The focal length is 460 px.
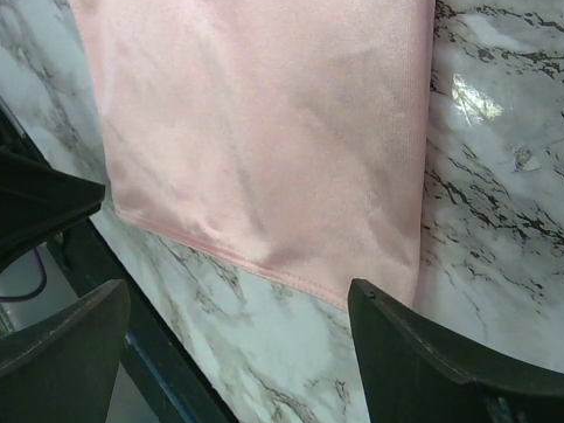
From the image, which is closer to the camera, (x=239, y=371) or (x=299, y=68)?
(x=299, y=68)

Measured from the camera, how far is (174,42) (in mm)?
242

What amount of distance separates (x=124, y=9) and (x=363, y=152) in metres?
0.175

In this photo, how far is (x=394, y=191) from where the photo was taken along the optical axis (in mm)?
180

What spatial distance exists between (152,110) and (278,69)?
0.113m

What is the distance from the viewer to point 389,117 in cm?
16.9

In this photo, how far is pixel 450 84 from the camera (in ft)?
0.507

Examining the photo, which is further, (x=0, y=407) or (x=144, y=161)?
(x=144, y=161)

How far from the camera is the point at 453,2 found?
146 millimetres

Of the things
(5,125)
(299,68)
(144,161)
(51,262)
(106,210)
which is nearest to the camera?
(299,68)

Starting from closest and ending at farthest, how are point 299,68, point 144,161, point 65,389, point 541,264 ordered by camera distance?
point 65,389 < point 541,264 < point 299,68 < point 144,161

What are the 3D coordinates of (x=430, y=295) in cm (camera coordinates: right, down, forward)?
(5.9, 3.3, 18.4)

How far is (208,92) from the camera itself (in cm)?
23.6

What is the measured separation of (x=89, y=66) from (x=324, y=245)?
8.25 inches

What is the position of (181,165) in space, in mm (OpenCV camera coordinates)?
(-61, -28, 278)

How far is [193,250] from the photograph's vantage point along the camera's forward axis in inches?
12.01

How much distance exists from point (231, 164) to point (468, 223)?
0.407ft

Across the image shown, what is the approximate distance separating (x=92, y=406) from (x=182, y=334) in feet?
0.815

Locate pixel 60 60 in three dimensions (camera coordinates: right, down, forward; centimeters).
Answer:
(-17.5, -11.9, 35.4)

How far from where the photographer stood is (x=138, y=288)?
15.71 inches

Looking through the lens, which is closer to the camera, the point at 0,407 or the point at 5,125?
the point at 0,407

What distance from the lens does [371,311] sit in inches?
4.82

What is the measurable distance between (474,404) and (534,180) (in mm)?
101
